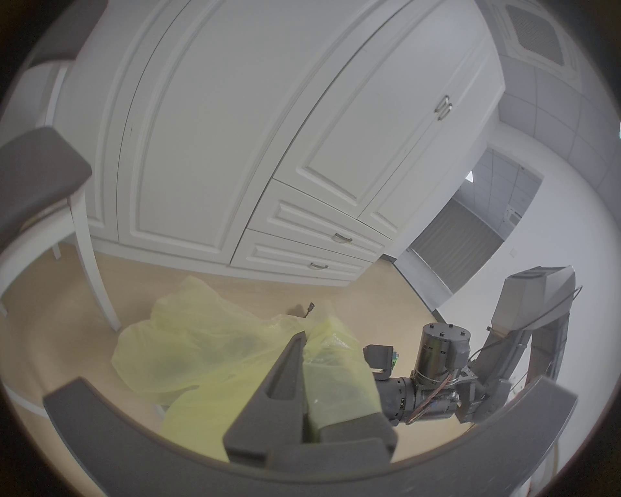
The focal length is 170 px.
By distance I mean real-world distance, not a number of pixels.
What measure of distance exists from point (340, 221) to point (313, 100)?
42.8 cm

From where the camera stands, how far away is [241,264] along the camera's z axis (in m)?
0.62

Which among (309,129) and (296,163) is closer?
(309,129)

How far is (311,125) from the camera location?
14.68 inches

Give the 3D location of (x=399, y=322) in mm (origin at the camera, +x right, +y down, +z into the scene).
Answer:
(728, 599, 1203)

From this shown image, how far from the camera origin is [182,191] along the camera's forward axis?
362 mm

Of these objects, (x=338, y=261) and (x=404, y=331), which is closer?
(x=338, y=261)

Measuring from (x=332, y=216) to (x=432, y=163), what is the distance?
1.816 feet

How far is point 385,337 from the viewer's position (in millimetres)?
939

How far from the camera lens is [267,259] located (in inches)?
25.92

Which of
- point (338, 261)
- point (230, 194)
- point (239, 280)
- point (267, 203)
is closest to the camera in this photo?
point (230, 194)

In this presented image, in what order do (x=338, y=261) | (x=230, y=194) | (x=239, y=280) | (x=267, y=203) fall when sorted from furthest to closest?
(x=338, y=261)
(x=239, y=280)
(x=267, y=203)
(x=230, y=194)

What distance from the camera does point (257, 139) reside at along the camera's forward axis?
35.5cm

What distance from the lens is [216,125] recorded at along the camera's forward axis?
294 millimetres

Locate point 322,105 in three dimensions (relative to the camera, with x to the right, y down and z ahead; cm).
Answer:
(3.2, -36.2, 34.2)

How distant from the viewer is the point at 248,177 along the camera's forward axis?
1.354ft

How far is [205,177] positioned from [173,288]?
1.282 feet

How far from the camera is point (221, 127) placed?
30.3 cm

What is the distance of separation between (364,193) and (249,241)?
1.509ft

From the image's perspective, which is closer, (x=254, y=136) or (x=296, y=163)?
(x=254, y=136)

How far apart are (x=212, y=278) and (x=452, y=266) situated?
7.00 m

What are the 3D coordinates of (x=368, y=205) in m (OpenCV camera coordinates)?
(0.240, -0.179, 0.656)

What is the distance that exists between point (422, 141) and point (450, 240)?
659.1 centimetres
